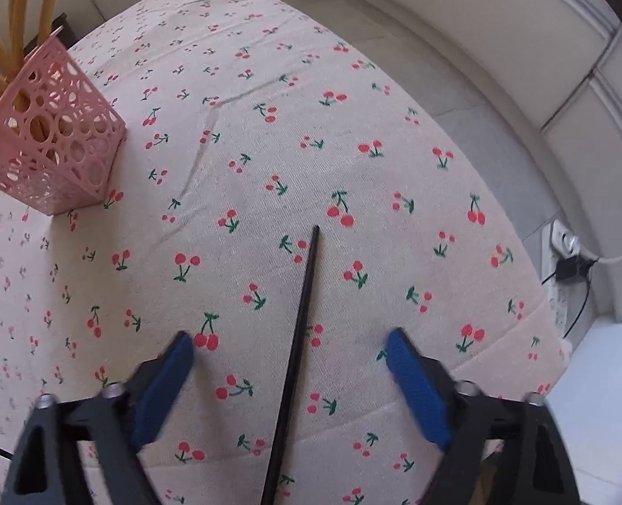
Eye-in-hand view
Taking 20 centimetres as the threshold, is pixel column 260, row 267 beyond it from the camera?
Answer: No.
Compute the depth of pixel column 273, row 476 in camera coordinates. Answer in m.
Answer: Somewhere near 0.096 metres.
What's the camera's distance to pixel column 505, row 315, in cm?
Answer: Depth: 11.6 centimetres.
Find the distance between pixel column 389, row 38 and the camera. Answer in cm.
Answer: 54.6 centimetres, roughly.
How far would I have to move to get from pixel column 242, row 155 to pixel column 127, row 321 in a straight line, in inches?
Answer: roughly 4.3 inches
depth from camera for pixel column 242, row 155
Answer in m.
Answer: The camera is 0.141 metres from pixel column 242, row 155.
